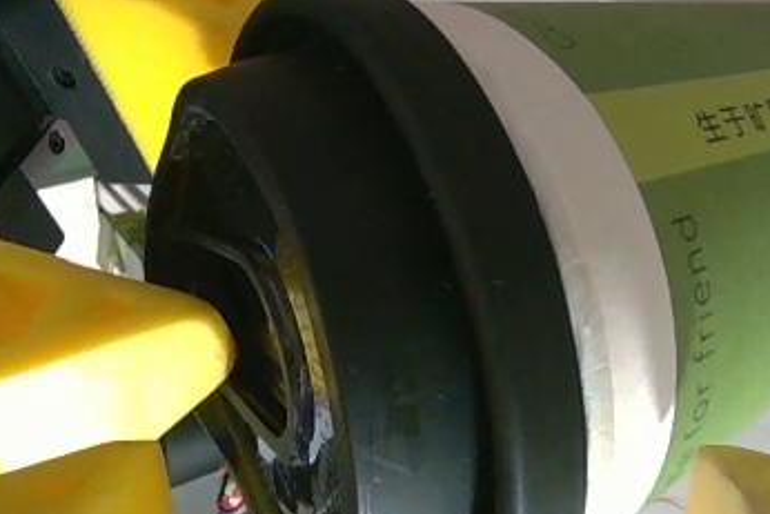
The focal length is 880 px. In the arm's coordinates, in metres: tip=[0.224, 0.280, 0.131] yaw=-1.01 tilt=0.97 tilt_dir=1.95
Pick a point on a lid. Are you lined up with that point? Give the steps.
Lid: at (379, 310)
Spot straight below the gripper: (428, 486)
Error right in the image: about -0.001 m
Error up in the image: about 0.022 m
Image right, in the arm's axes = (cos(yaw), sin(yaw)) = (cos(-1.01), sin(-1.01)) = (0.532, -0.847)
Image up, in the arm's axes = (-sin(yaw), cos(yaw)) = (0.847, 0.532)
Move = error right * image right + error up * image up = -0.001 * (0.532, -0.847) + 0.022 * (0.847, 0.532) = (0.018, 0.013) m
Target = tip + move = (0.224, 0.280) + (0.018, 0.013) = (0.242, 0.293) m
Distance to move = sqrt(0.018^2 + 0.013^2) = 0.022 m
Lined up (within 0.02 m)? 0.022 >= 0.02, so no
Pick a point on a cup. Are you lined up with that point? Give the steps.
Cup: at (757, 196)
Spot straight below the gripper: (428, 486)
Error right in the image: about 0.004 m
Error up in the image: about 0.025 m
Image right, in the arm's axes = (cos(yaw), sin(yaw)) = (cos(-1.01), sin(-1.01)) = (0.532, -0.847)
Image up, in the arm's axes = (-sin(yaw), cos(yaw)) = (0.847, 0.532)
Move = error right * image right + error up * image up = 0.004 * (0.532, -0.847) + 0.025 * (0.847, 0.532) = (0.023, 0.010) m
Target = tip + move = (0.224, 0.280) + (0.023, 0.010) = (0.247, 0.290) m
Distance to move = sqrt(0.023^2 + 0.010^2) = 0.025 m
Lined up (within 0.02 m)? 0.025 >= 0.02, so no
